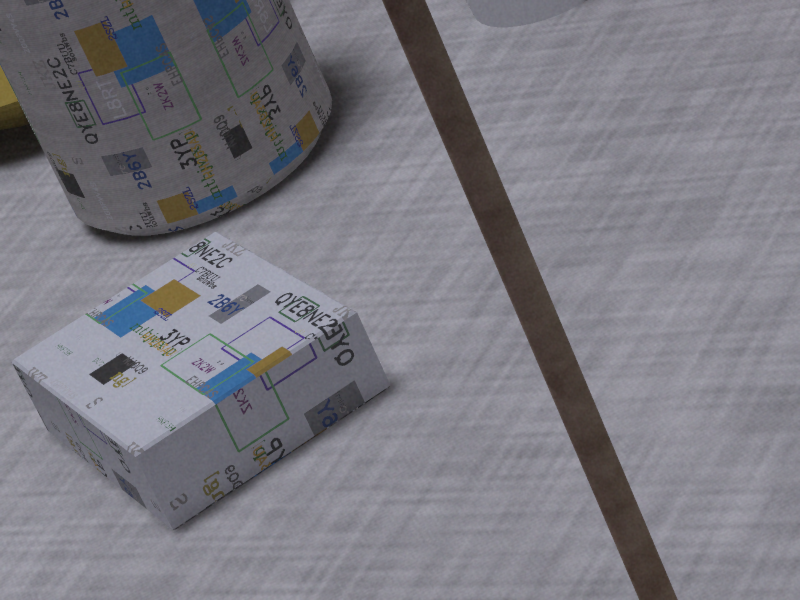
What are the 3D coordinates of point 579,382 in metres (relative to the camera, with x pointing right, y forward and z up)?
(0.031, 0.524, -0.014)

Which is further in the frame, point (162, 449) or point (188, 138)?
point (188, 138)

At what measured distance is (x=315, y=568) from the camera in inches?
27.55

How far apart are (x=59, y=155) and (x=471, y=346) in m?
0.175

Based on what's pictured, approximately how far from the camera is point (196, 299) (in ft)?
2.569

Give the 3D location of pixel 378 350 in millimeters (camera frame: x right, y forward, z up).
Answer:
(-6, 775, -13)

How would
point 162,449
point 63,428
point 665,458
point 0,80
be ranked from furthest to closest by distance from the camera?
point 0,80
point 63,428
point 162,449
point 665,458

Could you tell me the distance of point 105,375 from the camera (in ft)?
2.514

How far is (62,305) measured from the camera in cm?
86.8

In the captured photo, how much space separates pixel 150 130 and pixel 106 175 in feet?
0.072

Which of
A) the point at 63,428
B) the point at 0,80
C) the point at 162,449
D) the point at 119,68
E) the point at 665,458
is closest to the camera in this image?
the point at 665,458

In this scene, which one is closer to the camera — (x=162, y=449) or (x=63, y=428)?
(x=162, y=449)

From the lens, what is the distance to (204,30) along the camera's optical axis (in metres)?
0.850

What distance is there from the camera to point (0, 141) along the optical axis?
98.8cm

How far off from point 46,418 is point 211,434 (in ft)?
0.255

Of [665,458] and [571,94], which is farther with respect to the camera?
[571,94]

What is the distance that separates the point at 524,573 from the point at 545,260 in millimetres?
136

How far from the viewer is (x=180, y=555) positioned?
0.727 m

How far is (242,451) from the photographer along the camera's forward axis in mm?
741

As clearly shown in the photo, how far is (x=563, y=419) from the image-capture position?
0.528m

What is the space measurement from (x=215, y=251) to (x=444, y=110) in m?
0.312

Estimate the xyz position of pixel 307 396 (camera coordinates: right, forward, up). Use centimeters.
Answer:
(-2.3, 74.5, -2.4)
